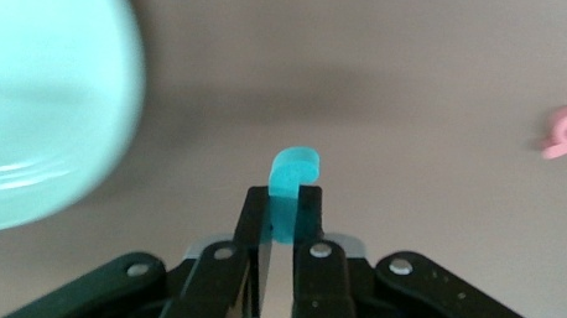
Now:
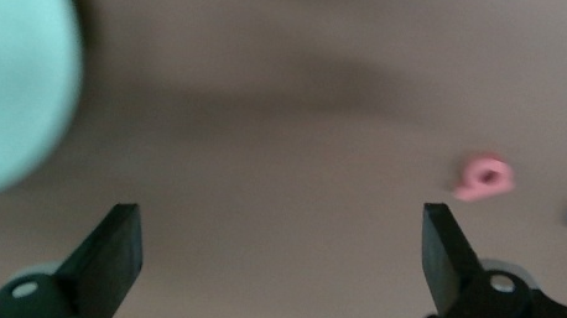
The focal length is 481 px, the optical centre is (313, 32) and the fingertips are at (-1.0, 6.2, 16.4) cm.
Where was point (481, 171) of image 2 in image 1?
out of view
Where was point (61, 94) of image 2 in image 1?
[124, 100]
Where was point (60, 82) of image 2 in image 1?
[120, 89]
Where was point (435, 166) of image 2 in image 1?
[519, 127]
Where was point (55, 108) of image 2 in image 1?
[119, 113]
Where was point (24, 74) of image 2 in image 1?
[77, 89]
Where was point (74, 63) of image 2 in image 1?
[135, 67]
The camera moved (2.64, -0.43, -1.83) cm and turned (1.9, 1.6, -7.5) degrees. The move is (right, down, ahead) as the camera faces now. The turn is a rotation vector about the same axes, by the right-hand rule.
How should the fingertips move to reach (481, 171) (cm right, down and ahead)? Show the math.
Match in image 1: out of view, so can't triangulate
Depth by eye ≈ 28.5 cm
Right of the camera = (x - centre x) * depth / focal length = (481 - 313) * 28.5 / 481 = 10.0 cm
Down from the camera = (y - centre y) * depth / focal length = (171 - 32) * 28.5 / 481 = 8.2 cm
Offset = (right, down, depth) - fingertips = (10.0, 8.2, 28.5) - (-1.0, 6.2, 16.4) = (11.0, 2.0, 12.1) cm
Between the fingers? no
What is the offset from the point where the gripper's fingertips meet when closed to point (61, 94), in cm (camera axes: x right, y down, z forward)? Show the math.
Match in image 1: (124, 100)
Lens distortion: small
Corrected for the turn = (124, 100) rotated by (-1.9, -1.6, 7.5) degrees = (99, 91)
Shift in x = 99 - 61 = 38 px
Pixels from centre = 99 - 313 = -214 px
Depth = (focal length * move right - pixels from centre * move ahead) / shift = (481 * 2.64 - (-214) * (-1.83)) / 38 = (1269.84 - 391.62) / 38 = 878.22 / 38 = 23.1 cm
Right of the camera = (x - centre x) * depth / focal length = (61 - 313) * 23.1 / 481 = -12.1 cm
Down from the camera = (y - centre y) * depth / focal length = (94 - 32) * 23.1 / 481 = 3.0 cm
Offset = (right, down, depth) - fingertips = (-12.1, 3.0, 23.1) - (-1.0, 6.2, 16.4) = (-11.1, -3.2, 6.7) cm
Between the fingers? no
